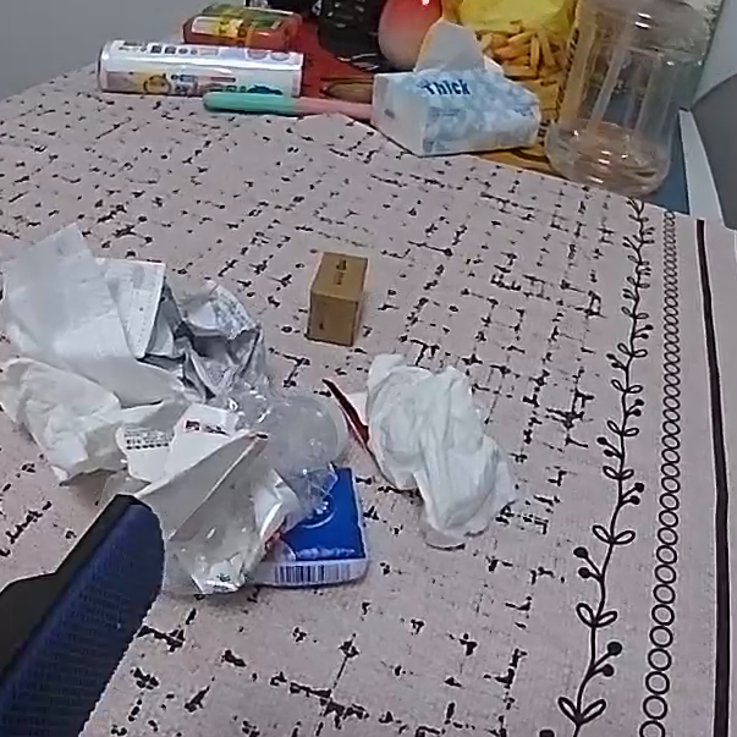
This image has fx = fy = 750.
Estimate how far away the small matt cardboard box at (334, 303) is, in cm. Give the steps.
Physical size ≈ 5.0 cm
Endpoints: (329, 341), (342, 254)
Size in the image = √((342 - 329)² + (341 - 254)²) = 88 px
Depth = focal length · physical size / size in the image = 750 · 5.0 / 88 = 42.6 cm
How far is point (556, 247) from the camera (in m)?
0.559
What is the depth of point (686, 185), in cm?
73.6
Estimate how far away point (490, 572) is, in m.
0.299
